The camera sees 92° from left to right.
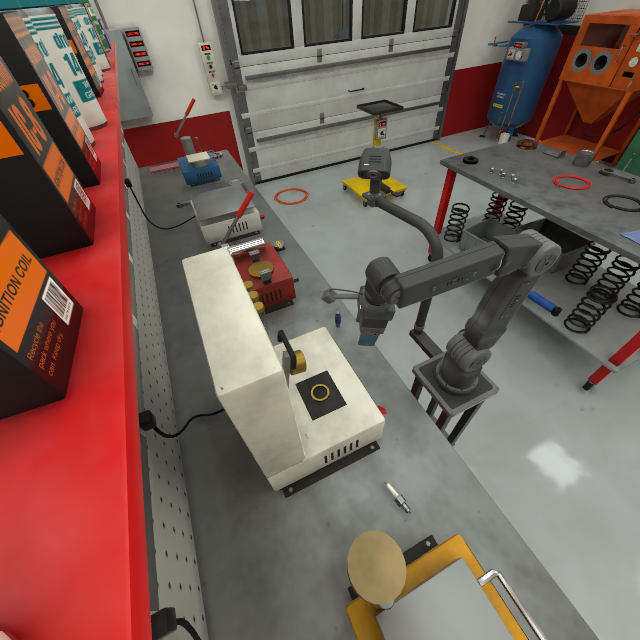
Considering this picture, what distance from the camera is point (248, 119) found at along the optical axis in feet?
11.780

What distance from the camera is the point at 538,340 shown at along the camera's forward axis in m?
2.162

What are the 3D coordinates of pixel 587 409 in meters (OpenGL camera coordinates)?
(1.571, -0.525, -1.809)

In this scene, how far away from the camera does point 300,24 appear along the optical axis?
3.229 meters

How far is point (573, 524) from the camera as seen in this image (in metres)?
1.442

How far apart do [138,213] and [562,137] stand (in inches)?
211.28

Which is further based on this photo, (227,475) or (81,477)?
(227,475)

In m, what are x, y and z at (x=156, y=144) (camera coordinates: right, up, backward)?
(-1.822, 1.956, -3.434)

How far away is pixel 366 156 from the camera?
856 mm

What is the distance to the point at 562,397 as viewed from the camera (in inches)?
73.54

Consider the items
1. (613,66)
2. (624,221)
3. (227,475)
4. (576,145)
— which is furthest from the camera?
(576,145)

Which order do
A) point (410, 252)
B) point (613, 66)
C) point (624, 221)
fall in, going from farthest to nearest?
point (613, 66)
point (410, 252)
point (624, 221)

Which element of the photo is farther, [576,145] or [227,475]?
[576,145]

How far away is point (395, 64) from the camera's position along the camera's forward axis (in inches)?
152.47

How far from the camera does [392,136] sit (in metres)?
4.505

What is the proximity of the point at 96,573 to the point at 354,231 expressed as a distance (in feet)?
10.810

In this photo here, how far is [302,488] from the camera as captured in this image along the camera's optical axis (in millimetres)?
787

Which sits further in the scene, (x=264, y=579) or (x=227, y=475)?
(x=227, y=475)

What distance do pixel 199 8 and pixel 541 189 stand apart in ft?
11.261

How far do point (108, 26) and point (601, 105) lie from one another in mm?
5132

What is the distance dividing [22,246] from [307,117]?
14.468 feet

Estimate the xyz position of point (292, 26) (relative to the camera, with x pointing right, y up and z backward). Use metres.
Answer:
(-0.286, 3.056, -3.209)

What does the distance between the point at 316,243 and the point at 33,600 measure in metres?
3.118
